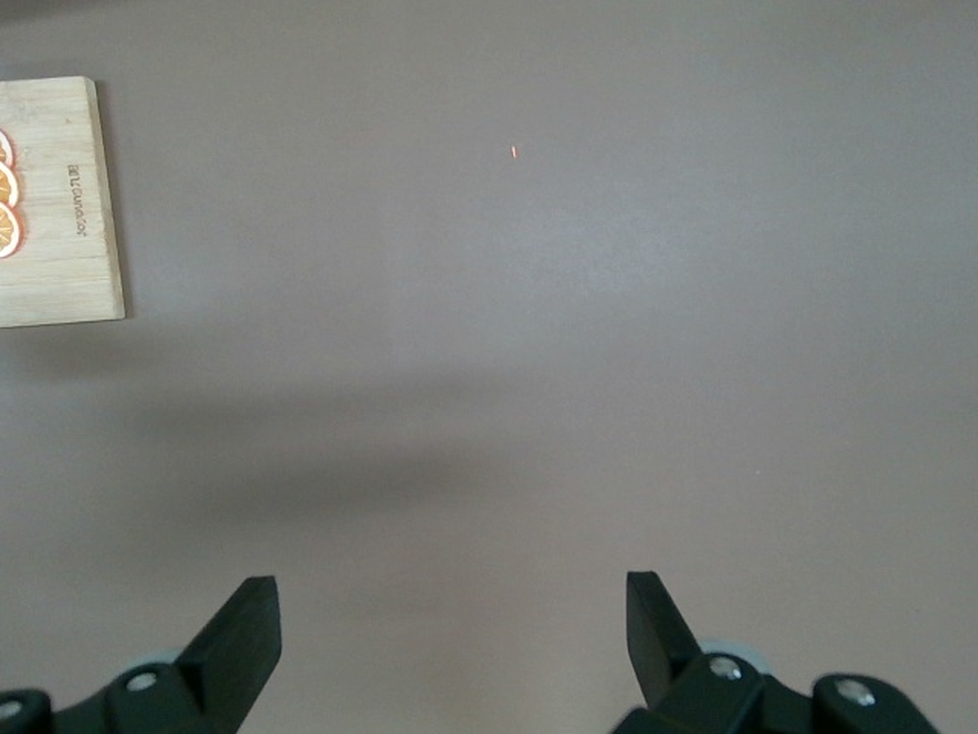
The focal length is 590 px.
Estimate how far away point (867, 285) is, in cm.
58.8
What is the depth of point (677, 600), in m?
0.630
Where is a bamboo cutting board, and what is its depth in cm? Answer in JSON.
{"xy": [58, 279], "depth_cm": 59.5}
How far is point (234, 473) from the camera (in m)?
0.628
